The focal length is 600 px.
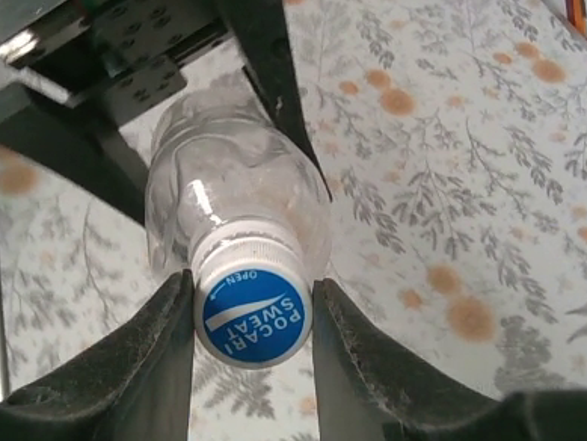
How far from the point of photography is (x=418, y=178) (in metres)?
0.605

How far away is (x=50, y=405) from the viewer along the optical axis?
1.30 inches

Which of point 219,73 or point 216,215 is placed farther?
point 219,73

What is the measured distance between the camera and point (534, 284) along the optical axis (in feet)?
1.802

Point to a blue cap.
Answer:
(251, 316)

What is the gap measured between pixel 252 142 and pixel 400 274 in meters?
0.370

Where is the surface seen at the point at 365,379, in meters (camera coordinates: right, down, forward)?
(0.010, 0.022, 0.085)

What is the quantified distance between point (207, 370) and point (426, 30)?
28.57 inches

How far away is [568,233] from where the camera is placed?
1.922ft

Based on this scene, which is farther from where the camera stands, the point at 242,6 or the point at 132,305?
the point at 132,305

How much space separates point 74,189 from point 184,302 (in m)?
0.465

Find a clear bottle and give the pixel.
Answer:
(230,171)

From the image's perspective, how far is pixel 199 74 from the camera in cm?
65.7

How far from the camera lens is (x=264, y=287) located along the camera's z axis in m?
0.139

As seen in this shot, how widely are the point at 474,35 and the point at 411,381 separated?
74.0 cm

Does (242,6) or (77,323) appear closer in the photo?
(242,6)

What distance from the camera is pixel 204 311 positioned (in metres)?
0.142

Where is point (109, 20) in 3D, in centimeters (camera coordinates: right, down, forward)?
(-5.9, -6.4, 18.6)

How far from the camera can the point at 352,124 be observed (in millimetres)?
638
